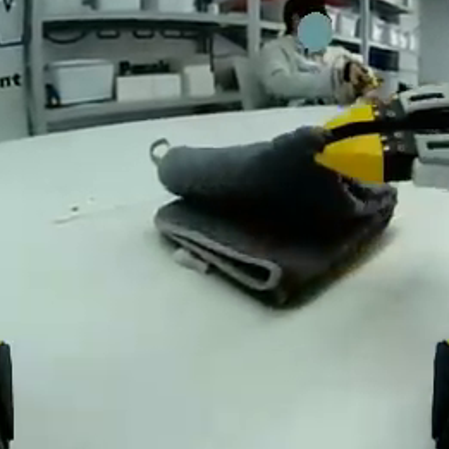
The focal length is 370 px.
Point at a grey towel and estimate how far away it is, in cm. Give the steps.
Location: (269, 217)
Endpoints: (213, 266), (321, 132)
Size in the image = √((321 − 213)² + (266 − 132)²) = 172 px
Actual size ≈ 12.1 cm
Depth = focal length × actual size / size in the image = 370 × 12.1 / 172 = 26.0 cm
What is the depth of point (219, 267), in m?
0.26
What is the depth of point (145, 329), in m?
0.21
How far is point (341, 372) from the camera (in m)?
0.17
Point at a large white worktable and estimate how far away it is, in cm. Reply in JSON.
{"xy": [219, 446], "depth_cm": 13.0}
